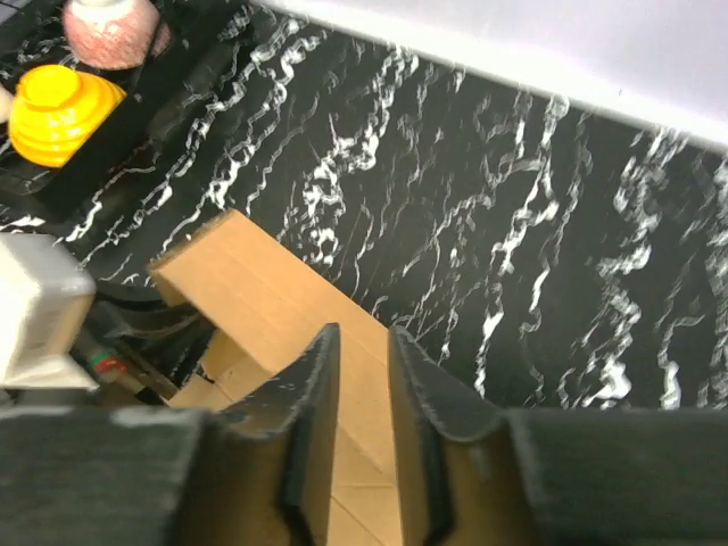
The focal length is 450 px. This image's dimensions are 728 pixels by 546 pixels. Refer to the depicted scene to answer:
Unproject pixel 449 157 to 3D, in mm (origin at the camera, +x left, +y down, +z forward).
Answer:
(-96, -142, 525)

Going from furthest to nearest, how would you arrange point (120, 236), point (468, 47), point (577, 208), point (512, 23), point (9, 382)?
point (468, 47)
point (512, 23)
point (577, 208)
point (120, 236)
point (9, 382)

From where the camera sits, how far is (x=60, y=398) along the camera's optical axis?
7.84 inches

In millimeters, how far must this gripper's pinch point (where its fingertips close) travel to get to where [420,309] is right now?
294

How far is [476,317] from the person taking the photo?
437mm

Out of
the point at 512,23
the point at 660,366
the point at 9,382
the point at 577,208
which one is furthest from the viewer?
the point at 512,23

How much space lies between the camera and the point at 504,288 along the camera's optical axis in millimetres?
454

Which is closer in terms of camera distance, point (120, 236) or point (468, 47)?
point (120, 236)

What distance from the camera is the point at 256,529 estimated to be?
0.159ft

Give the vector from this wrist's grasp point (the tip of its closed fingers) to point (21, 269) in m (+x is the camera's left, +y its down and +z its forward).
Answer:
(0.128, -0.023, 0.016)

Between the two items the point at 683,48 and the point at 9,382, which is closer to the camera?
the point at 9,382

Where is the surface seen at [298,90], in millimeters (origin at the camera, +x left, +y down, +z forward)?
(88, -236, 559)

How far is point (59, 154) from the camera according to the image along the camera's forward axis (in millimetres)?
442

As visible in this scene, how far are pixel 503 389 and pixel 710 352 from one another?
218 mm

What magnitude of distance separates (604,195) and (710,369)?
21.2 centimetres

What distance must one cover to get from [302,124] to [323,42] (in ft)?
0.496

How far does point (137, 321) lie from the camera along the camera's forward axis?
23.6cm

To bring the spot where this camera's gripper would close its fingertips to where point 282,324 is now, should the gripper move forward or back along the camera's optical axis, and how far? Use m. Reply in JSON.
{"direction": "forward", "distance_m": 0.080}

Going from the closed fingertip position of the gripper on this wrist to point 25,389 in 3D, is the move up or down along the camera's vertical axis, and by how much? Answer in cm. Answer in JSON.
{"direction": "down", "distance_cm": 2.8}

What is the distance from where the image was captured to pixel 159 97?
0.495 m

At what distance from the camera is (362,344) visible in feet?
0.751

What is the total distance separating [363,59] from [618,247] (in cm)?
39.4

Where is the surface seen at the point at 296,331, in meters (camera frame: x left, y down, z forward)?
(0.037, 0.027, 0.228)

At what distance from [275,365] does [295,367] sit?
119 mm

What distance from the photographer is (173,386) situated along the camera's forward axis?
0.281 m

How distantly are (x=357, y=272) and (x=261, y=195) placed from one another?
0.461 feet

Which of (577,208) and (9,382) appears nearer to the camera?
(9,382)
